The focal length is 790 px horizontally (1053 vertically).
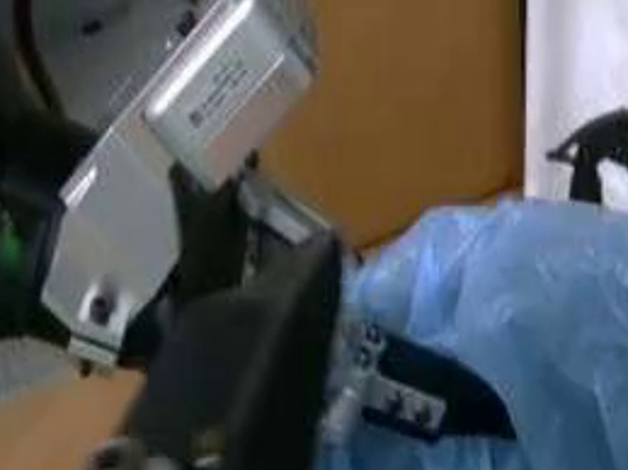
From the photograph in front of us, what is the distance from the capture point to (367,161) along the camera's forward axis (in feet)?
3.19

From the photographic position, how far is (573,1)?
29.93 inches

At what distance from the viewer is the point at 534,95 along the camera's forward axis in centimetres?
80.7

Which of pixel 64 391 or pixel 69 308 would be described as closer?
pixel 69 308

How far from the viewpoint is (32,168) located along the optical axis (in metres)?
0.23

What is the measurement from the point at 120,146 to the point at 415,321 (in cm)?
10.1

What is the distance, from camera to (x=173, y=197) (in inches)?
8.96

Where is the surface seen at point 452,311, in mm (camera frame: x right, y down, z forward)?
(46, 19, 261)

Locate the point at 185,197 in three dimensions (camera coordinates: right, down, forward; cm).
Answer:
(-3.4, -0.8, 23.0)

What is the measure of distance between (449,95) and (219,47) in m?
0.78

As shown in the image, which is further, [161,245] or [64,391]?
[64,391]

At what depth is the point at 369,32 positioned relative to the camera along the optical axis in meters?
0.91

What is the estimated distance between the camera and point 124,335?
0.23 m

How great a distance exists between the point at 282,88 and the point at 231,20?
0.02 m

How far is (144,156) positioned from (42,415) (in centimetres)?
79.5

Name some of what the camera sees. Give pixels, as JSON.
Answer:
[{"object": "bag", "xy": [619, 386]}]

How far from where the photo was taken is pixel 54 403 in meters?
0.97
